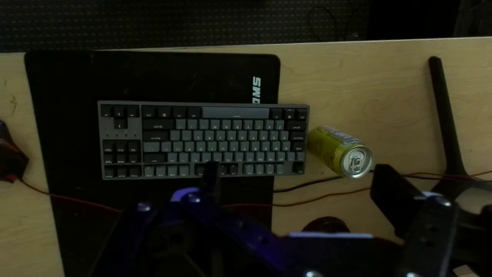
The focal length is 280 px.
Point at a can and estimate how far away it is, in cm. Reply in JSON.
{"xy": [338, 151], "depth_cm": 45.2}
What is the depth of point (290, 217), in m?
0.59
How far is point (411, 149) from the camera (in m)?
0.59
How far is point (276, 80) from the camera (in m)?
0.52
